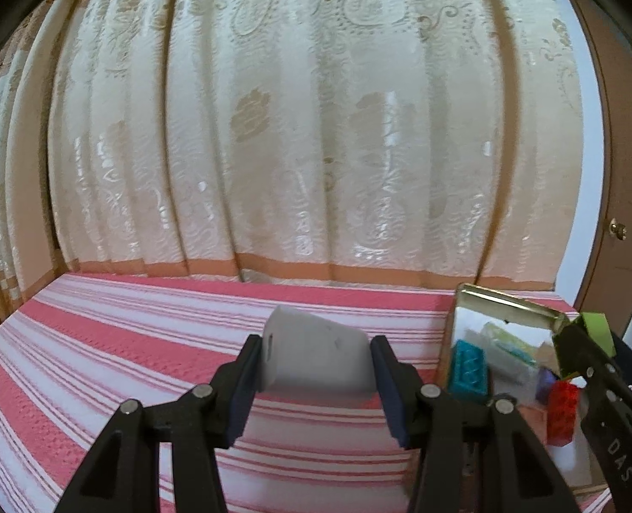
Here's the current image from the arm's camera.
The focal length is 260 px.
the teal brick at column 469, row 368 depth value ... 18.0 cm.
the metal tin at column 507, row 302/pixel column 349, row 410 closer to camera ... Pixel column 349, row 410.
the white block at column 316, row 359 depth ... 9.5 cm.
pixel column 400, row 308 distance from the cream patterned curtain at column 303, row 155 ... 25.4 cm.
